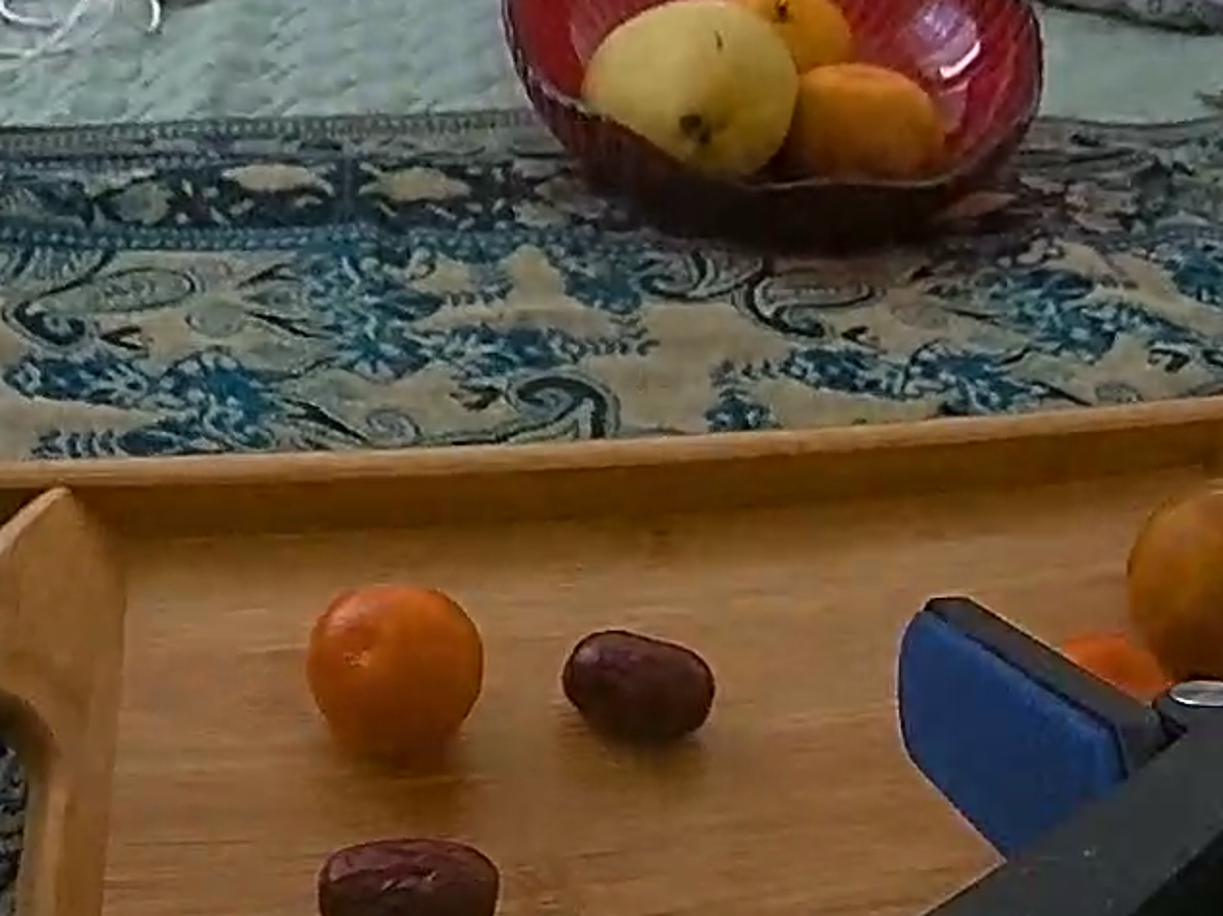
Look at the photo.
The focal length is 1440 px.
### Give me the width of the orange @ (392,658), please. Report lengths in inches.
approx. 1.4 in

### Say which is nearer to the lens: the dark brown date @ (392,893) or the orange @ (392,658).
the dark brown date

### Could you estimate how far the wooden tray is from the camera? Report lengths in inches.
approx. 12.5 in

